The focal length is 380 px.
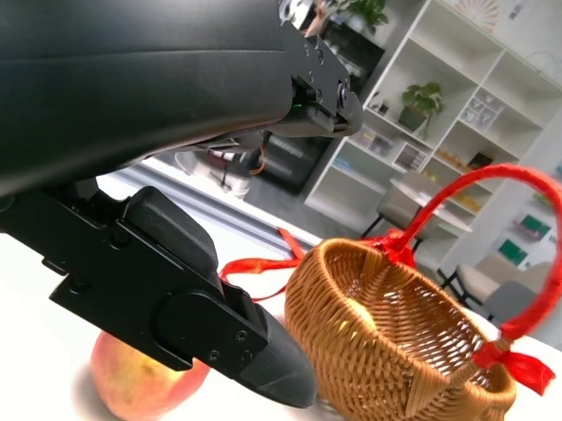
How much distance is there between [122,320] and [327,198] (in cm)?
390.1

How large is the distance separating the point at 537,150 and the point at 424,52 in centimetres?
137.6

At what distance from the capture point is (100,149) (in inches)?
2.45

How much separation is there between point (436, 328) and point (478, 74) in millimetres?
3682

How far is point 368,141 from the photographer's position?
145.71 inches

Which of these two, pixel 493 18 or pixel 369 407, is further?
pixel 493 18

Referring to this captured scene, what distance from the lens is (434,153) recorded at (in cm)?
356.6

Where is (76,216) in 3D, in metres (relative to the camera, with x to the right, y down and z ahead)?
(-0.042, 0.001, 0.078)

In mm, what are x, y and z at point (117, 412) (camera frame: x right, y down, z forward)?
(-83, 103, 189)

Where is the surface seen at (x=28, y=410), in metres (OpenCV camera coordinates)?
(-0.122, 0.097, 0.181)

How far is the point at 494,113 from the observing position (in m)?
3.53

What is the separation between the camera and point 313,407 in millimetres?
278

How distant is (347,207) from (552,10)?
240.9cm

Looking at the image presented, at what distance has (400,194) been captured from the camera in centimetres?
310.2

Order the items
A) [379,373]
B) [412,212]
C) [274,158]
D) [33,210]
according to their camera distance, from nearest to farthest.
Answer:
[33,210] → [379,373] → [412,212] → [274,158]

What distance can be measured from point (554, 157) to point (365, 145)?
1.64 meters

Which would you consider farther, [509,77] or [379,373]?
[509,77]

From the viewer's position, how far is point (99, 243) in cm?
8.1

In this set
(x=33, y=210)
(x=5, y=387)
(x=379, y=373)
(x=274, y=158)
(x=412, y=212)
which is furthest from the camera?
(x=274, y=158)

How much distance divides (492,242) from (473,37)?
1.85m

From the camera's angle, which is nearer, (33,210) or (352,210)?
(33,210)

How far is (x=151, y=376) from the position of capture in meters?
0.18

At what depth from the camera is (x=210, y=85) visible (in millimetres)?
72
